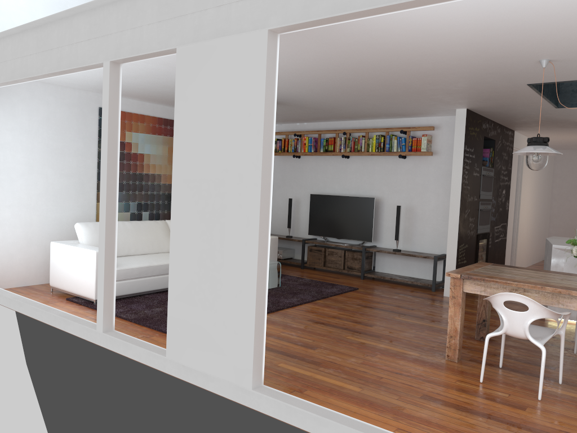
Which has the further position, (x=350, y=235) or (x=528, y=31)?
(x=350, y=235)

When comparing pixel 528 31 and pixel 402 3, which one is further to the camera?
pixel 528 31

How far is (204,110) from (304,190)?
226 inches

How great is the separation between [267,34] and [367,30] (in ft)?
3.38

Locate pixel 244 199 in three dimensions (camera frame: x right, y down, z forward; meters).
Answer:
(-0.26, -0.10, 2.96)

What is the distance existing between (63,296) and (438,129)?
5.49 m

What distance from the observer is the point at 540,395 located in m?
3.41

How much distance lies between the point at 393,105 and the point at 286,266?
3397 millimetres

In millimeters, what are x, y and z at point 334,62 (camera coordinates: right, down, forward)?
(418, -1382, 4497)

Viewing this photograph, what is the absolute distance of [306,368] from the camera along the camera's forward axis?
150 inches

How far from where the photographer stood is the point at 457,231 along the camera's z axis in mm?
6642

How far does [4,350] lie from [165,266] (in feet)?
9.10

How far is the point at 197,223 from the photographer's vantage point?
10.5ft

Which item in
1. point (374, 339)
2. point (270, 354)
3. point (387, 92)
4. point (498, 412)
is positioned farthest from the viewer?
point (387, 92)

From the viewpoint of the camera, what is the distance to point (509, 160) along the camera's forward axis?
8.34 m

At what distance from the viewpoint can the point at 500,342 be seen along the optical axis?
4.74m

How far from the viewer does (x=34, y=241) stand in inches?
244

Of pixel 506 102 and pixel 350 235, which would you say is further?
pixel 350 235

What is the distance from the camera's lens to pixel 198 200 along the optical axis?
321cm

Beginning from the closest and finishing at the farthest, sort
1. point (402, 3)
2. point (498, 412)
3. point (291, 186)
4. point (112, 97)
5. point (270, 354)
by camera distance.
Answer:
point (402, 3), point (498, 412), point (112, 97), point (270, 354), point (291, 186)

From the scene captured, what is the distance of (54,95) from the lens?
6.26 meters

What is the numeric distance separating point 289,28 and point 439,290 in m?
5.29

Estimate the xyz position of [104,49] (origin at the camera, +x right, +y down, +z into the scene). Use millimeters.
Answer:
(-1470, -1330, 3992)
